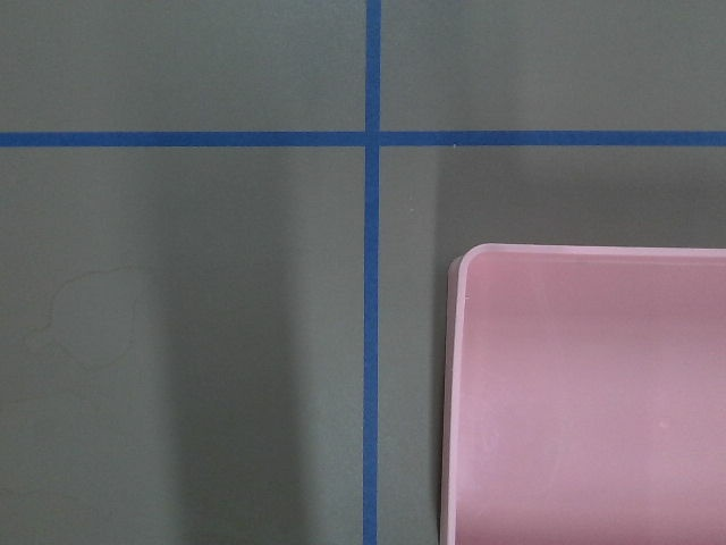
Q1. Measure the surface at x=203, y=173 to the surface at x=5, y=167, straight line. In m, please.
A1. 0.142 m

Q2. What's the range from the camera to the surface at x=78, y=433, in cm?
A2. 38.0 cm

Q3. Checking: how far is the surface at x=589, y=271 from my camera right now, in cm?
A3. 36.2 cm

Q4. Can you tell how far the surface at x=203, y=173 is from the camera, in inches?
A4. 14.4 in

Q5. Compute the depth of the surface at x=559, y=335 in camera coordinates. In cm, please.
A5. 36.5 cm

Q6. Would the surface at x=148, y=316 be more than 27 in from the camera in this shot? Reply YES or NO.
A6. NO

